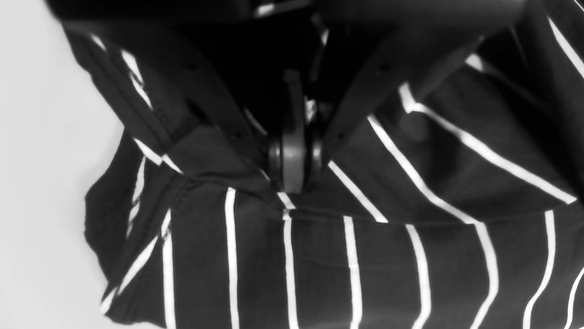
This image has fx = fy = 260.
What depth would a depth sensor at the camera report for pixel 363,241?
14.1 cm

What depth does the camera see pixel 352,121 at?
7.9 cm

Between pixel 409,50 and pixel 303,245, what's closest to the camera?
pixel 409,50

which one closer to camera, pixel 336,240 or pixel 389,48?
pixel 389,48

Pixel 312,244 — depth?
14.0 cm

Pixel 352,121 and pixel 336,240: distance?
8.2 cm

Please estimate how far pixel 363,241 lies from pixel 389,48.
11.0 cm

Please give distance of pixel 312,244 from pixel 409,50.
11.0 cm

